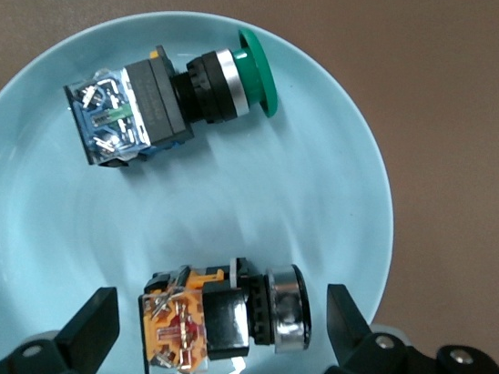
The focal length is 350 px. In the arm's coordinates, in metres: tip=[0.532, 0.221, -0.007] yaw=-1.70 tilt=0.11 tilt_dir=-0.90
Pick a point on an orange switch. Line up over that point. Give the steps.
Orange switch: pixel (217, 318)
Where the gripper would land: (224, 293)
Gap right in the picture ≈ -0.003 m
Gap up in the picture ≈ 0.000 m
Picture right, in the arm's axes = (cos(yaw), sin(yaw)) = (cos(-1.70), sin(-1.70)) = (-0.129, -0.992)
Picture up, in the arm's axes = (-sin(yaw), cos(yaw)) = (0.992, -0.129)
Move = gap right * picture right + gap up * picture up = -0.003 * (-0.129, -0.992) + 0.000 * (0.992, -0.129) = (0.000, 0.003) m
New position = tip + move = (0.532, 0.221) + (0.000, 0.003) = (0.532, 0.224) m
Distance to move = sqrt(0.000^2 + 0.003^2) = 0.003 m
Lined up before moving (within 0.02 m)? 0.003 < 0.02, so yes
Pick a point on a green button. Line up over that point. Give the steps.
Green button: pixel (162, 106)
Where the gripper would land: (224, 293)
Gap right in the picture ≈ -0.023 m
Gap up in the picture ≈ 0.084 m
Picture right, in the arm's axes = (cos(yaw), sin(yaw)) = (cos(-1.70), sin(-1.70)) = (-0.129, -0.992)
Picture up, in the arm's axes = (-sin(yaw), cos(yaw)) = (0.992, -0.129)
Move = gap right * picture right + gap up * picture up = -0.023 * (-0.129, -0.992) + 0.084 * (0.992, -0.129) = (0.086, 0.012) m
New position = tip + move = (0.532, 0.221) + (0.086, 0.012) = (0.618, 0.233) m
Distance to move = sqrt(0.086^2 + 0.012^2) = 0.087 m
Lined up before moving (within 0.02 m)? 0.087 >= 0.02, so no
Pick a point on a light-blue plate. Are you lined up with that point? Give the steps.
Light-blue plate: pixel (35, 237)
Where the gripper would land: (224, 293)
Gap right in the picture ≈ -0.084 m
Gap up in the picture ≈ 0.028 m
Picture right, in the arm's axes = (cos(yaw), sin(yaw)) = (cos(-1.70), sin(-1.70)) = (-0.129, -0.992)
Picture up, in the arm's axes = (-sin(yaw), cos(yaw)) = (0.992, -0.129)
Move = gap right * picture right + gap up * picture up = -0.084 * (-0.129, -0.992) + 0.028 * (0.992, -0.129) = (0.039, 0.080) m
New position = tip + move = (0.532, 0.221) + (0.039, 0.080) = (0.571, 0.301) m
Distance to move = sqrt(0.039^2 + 0.080^2) = 0.089 m
Lined up (within 0.02 m)? 0.089 >= 0.02, so no
